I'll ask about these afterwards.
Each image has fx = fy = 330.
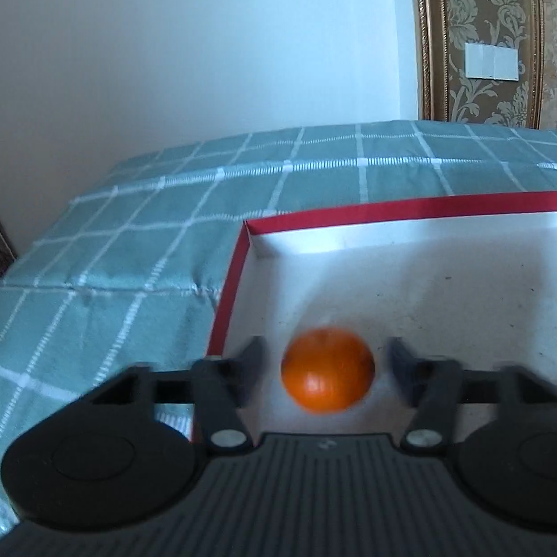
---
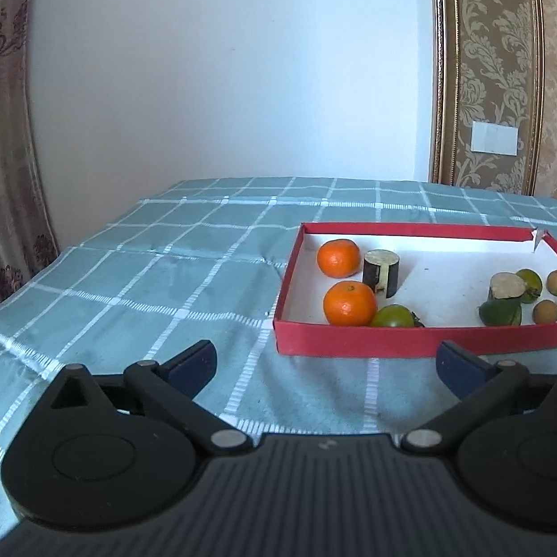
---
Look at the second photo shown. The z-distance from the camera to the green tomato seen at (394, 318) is 9 in.
